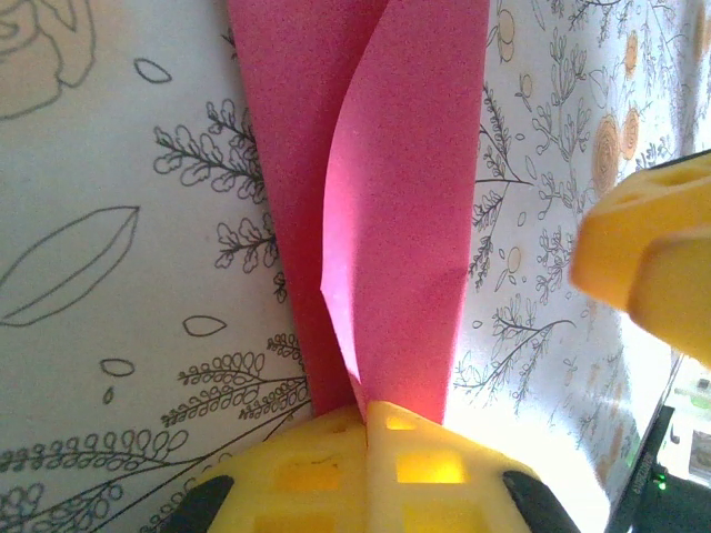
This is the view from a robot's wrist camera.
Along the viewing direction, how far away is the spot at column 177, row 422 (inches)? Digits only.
2.6
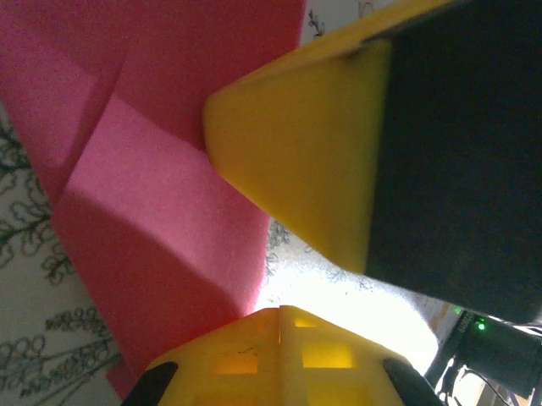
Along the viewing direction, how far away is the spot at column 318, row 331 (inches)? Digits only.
3.0
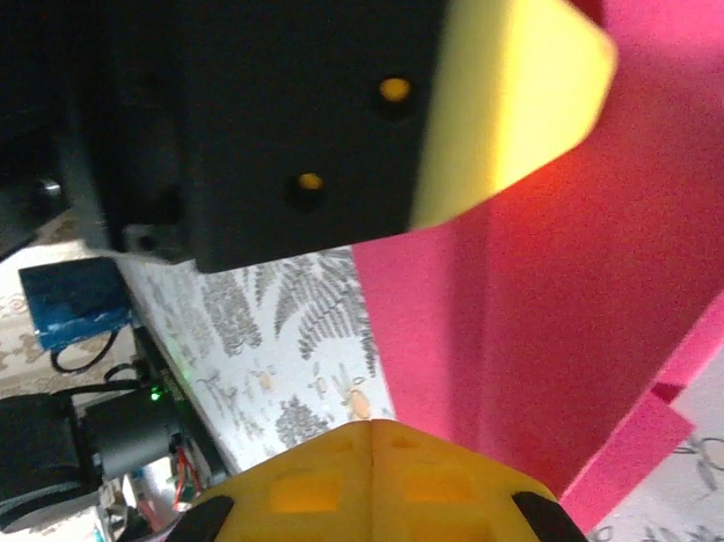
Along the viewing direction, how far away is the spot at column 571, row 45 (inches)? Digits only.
2.4
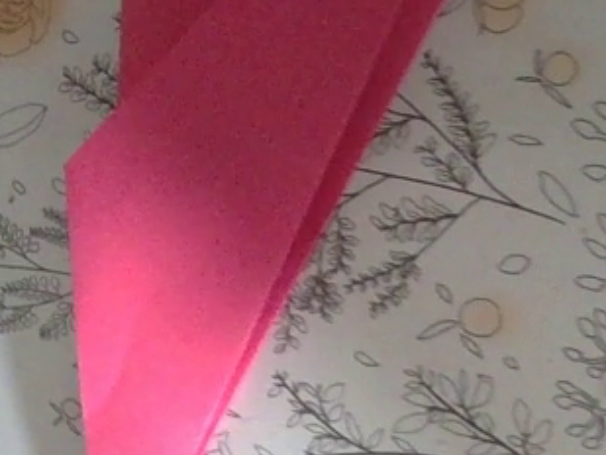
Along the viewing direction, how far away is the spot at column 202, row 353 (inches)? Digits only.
6.9
